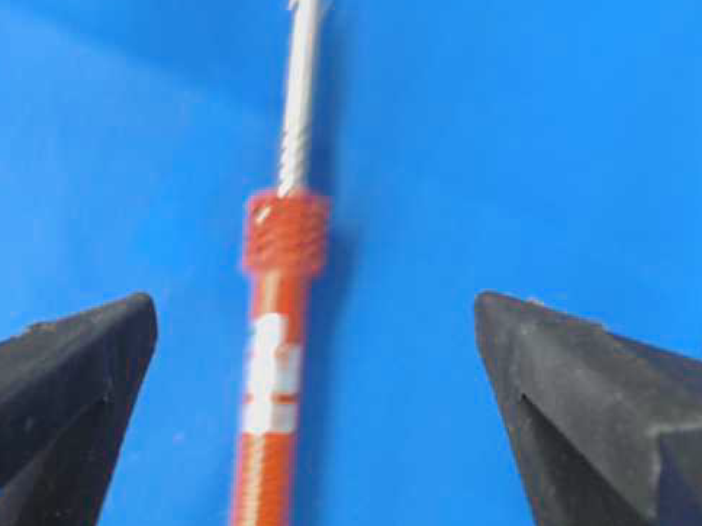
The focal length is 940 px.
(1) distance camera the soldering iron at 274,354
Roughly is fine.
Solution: 26cm
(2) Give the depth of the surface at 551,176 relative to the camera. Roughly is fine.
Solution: 30cm
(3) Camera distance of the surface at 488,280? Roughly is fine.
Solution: 29cm
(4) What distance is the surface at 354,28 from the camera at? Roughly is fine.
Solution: 31cm
